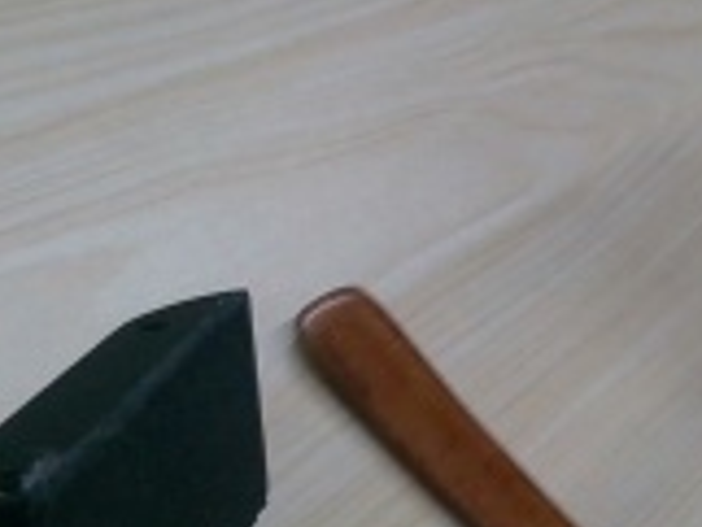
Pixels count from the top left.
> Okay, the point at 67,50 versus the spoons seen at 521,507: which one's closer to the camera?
the spoons seen at 521,507
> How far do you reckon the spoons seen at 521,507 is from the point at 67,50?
12.8 cm
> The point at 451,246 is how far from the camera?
19.8 cm
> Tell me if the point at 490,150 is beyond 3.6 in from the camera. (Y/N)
Y
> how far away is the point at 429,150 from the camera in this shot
21.3 cm
